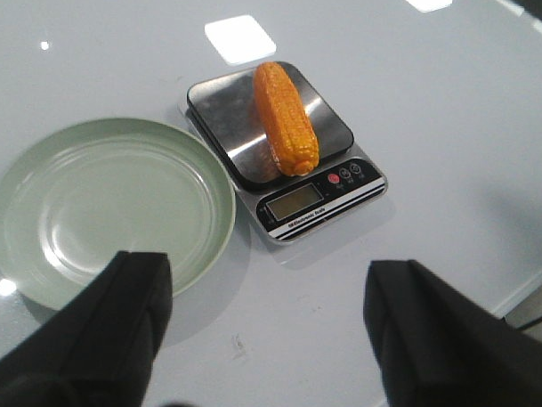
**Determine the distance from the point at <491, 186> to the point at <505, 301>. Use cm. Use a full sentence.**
The point at <491, 186> and the point at <505, 301> are 14 cm apart.

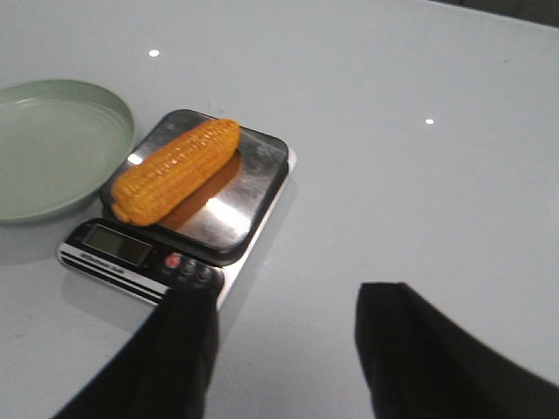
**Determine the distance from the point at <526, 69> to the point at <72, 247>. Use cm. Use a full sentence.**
The point at <526, 69> and the point at <72, 247> are 60 cm apart.

